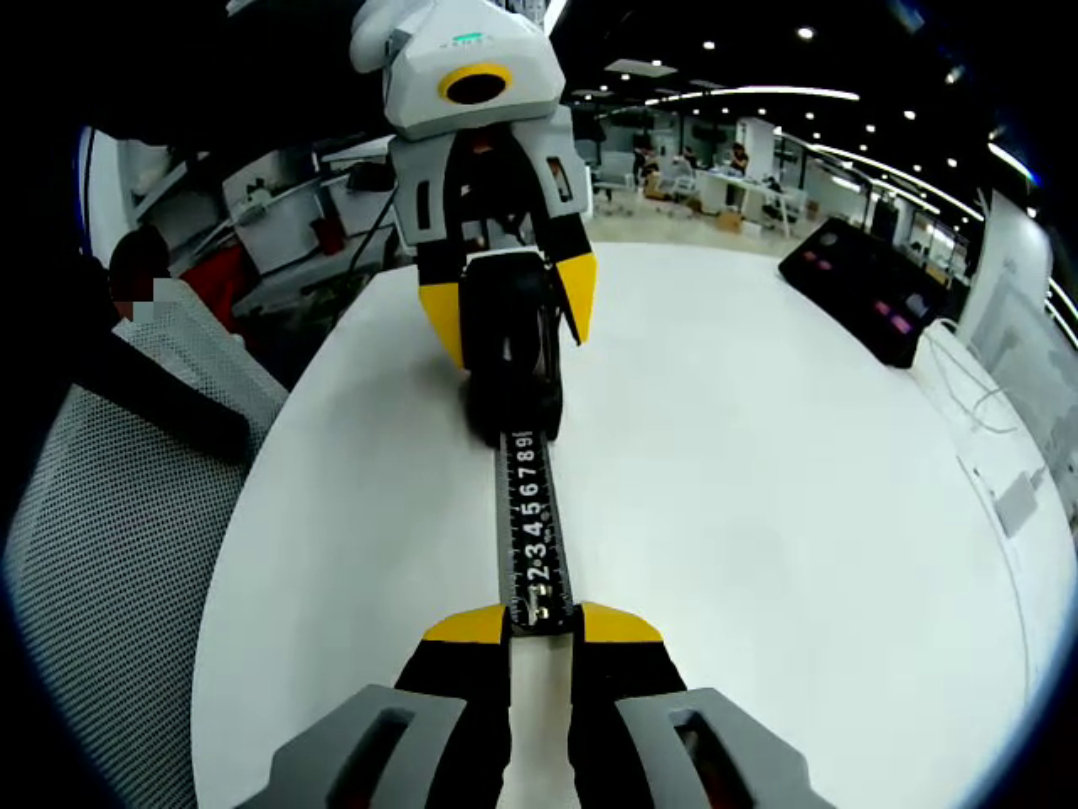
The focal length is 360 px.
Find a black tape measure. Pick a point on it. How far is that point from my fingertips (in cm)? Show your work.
Where the fingertips would meet: at (552, 593), depth ≈ 12.5 cm
Black tape measure: at (536, 590), depth ≈ 12.4 cm
Forward = object depth - fingertip depth = 12.4 - 12.5 = -0.1 cm
Right of the fingertips ≈ -0.6 cm
Down from the fingertips ≈ -0.2 cm
Straight-line distance = √(forward² + right² + down²) = √((-0.1)² + (-0.6)² + (-0.2)²) = 0.6 cm
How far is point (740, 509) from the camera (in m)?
0.15
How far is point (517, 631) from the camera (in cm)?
11.7
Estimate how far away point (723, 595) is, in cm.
12.3
